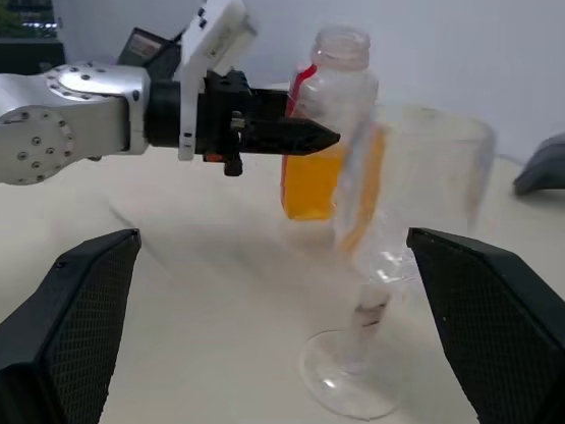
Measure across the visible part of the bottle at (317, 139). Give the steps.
Physical span ≈ 17.2 cm
Edges: (291, 219), (355, 28)
Apparent span = sqrt((355 - 291)^2 + (219 - 28)^2) = 201 px
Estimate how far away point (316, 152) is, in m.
0.329
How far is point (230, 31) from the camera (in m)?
0.267
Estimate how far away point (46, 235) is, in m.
0.366
